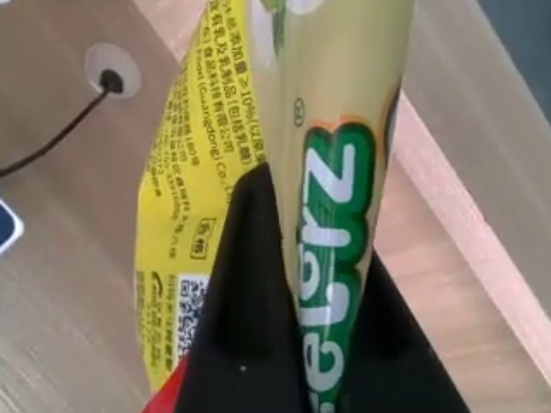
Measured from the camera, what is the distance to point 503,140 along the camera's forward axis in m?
0.404

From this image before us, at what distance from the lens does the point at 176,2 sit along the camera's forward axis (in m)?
0.524

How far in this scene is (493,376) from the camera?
0.613 meters

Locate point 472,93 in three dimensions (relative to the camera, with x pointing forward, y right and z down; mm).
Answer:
(392, 132, -76)

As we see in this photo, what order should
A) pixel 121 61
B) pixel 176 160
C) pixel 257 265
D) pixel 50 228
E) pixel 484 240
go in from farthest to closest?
pixel 121 61
pixel 50 228
pixel 484 240
pixel 176 160
pixel 257 265

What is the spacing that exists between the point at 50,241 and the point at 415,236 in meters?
0.335

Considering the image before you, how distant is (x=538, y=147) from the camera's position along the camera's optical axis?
0.456m

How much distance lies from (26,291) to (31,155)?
10.6 cm

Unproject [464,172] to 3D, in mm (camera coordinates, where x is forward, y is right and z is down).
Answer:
(343, 111, -20)

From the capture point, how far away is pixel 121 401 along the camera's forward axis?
0.421 meters

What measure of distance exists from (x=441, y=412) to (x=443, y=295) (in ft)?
1.757

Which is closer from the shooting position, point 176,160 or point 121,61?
point 176,160

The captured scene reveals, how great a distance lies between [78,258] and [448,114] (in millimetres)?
288

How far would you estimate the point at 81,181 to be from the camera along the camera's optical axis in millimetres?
452

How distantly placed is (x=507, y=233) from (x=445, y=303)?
0.249 meters

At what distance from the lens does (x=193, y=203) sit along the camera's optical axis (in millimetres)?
118

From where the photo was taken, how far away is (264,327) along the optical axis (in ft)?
0.272

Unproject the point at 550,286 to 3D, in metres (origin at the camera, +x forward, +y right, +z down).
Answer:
(0.379, 0.178, 0.052)

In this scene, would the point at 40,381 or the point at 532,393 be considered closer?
the point at 40,381

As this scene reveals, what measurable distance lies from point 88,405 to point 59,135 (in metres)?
0.213

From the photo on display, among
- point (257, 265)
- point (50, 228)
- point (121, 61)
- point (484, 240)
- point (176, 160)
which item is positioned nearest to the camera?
point (257, 265)

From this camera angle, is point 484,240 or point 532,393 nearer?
point 484,240

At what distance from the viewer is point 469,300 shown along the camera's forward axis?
574 mm
